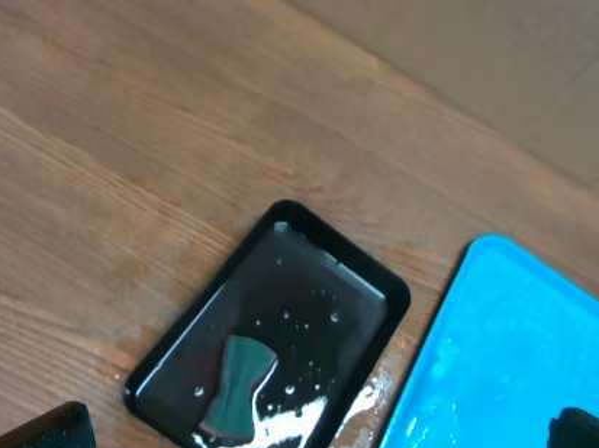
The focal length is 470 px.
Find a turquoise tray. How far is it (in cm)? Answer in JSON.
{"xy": [531, 353], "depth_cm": 58.8}
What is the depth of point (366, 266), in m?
0.527
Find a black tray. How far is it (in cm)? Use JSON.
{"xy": [302, 296], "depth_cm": 52.4}
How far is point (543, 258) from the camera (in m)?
0.651
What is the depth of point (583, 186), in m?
0.730
